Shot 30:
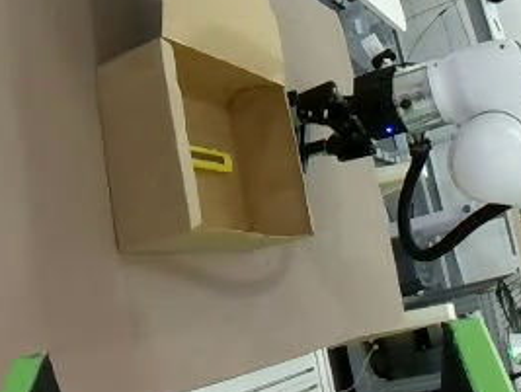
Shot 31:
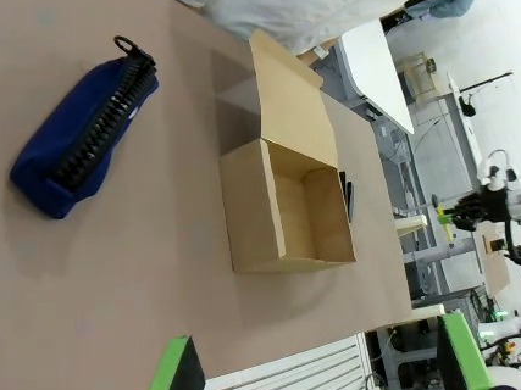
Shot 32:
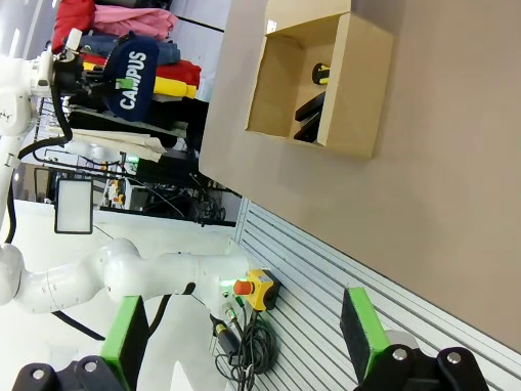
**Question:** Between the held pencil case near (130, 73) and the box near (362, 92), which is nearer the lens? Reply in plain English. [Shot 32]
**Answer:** The box.

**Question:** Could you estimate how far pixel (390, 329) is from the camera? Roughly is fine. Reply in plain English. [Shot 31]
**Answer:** 2792 mm, roughly.

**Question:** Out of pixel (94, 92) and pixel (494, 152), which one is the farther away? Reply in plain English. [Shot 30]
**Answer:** Looks like pixel (494, 152).

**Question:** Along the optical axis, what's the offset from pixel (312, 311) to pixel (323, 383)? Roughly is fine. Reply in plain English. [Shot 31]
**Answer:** 178 mm.

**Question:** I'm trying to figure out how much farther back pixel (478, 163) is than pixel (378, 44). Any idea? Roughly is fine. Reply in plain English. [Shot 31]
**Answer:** 1591 mm behind.

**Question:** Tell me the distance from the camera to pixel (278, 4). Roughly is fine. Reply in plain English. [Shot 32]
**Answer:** It's roughly 590 mm from the lens.

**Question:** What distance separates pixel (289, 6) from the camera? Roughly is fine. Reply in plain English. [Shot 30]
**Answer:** 1133 mm from the camera.

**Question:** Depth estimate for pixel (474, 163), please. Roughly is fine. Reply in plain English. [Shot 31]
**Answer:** Close to 3306 mm.

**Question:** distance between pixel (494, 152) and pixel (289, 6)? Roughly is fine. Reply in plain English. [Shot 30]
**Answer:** 472 mm

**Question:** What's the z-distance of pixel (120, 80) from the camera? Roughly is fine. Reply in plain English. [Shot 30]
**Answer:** 648 mm from the camera.

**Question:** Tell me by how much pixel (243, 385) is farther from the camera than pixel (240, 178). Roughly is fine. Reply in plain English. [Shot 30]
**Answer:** 140 mm.

